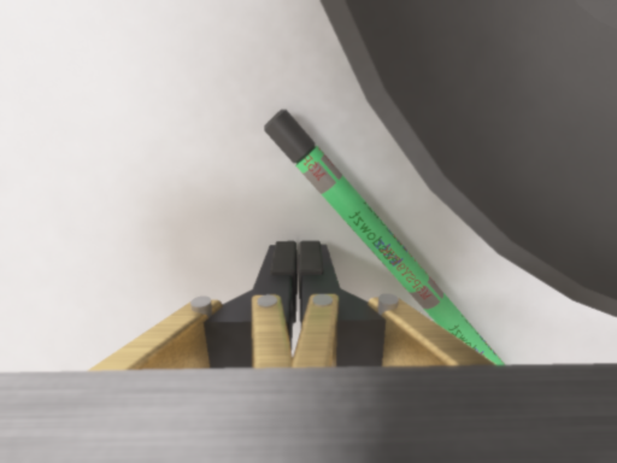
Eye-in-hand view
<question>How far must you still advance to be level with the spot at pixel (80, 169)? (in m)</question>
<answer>0.008</answer>
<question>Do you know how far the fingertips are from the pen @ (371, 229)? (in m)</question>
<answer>0.028</answer>
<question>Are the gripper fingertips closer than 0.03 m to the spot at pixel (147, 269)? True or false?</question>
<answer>false</answer>
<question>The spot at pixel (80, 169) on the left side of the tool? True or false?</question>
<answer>true</answer>
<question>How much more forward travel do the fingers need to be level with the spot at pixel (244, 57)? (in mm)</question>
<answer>6</answer>
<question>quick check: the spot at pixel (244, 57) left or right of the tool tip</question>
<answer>left</answer>
